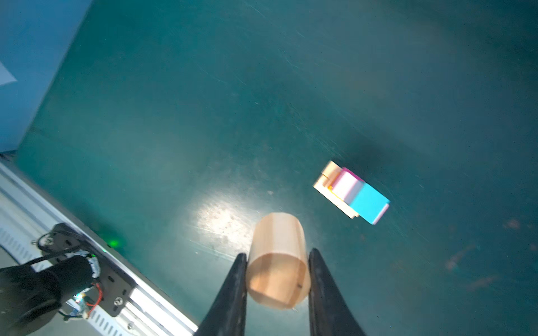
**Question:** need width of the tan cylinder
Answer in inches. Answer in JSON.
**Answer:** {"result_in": 1.0}

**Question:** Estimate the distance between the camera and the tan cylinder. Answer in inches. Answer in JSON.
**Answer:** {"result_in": 3.1}

